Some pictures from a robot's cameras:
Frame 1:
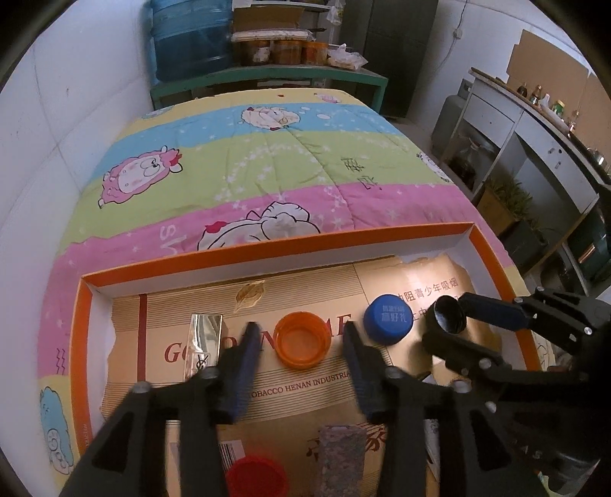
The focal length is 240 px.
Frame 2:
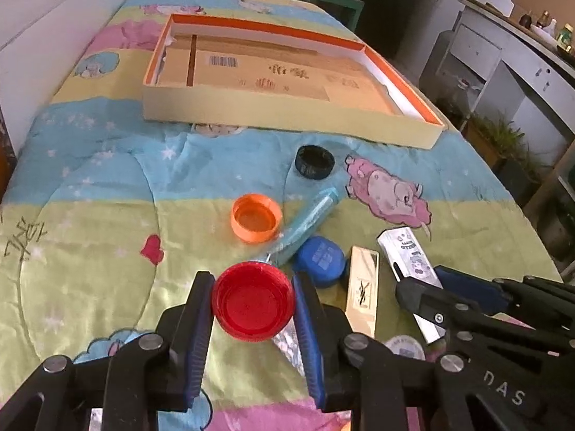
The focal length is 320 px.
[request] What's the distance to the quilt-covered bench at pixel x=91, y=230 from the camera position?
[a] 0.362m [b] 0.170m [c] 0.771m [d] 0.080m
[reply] b
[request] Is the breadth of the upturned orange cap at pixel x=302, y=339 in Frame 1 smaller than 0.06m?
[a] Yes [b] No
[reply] a
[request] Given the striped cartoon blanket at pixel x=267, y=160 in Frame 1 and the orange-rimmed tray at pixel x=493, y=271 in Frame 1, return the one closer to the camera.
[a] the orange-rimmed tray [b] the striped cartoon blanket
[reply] a
